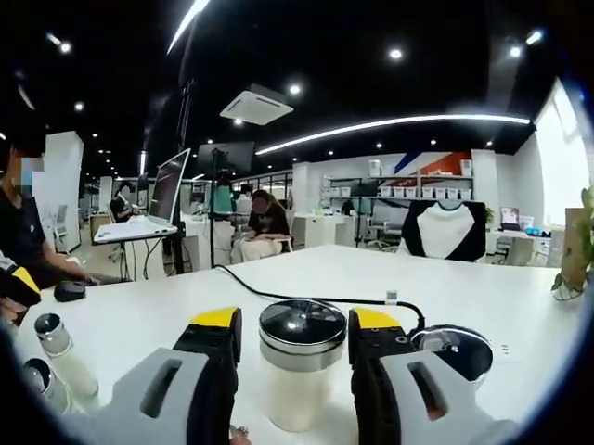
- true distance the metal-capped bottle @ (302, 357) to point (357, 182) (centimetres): 388
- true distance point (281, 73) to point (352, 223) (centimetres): 317
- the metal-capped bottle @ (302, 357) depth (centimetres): 9
